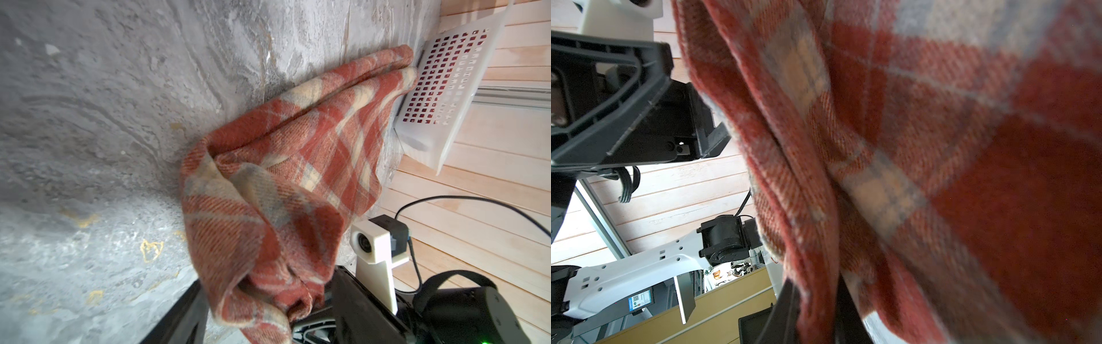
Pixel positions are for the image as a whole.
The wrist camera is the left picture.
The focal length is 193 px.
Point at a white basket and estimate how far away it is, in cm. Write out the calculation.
Pixel: (447, 89)
Edge pixels: (420, 62), (477, 88)
Span in pixels = √((477 - 420)² + (88 - 62)²) = 63 px
Physical span ≈ 11.7 cm
Distance = focal length × physical span / span in pixels = 193 × 11.7 / 63 = 35.8 cm
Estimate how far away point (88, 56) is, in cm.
7.8
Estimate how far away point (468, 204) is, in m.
0.562
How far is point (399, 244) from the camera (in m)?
0.183
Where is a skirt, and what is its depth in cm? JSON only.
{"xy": [298, 166], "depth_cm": 18.4}
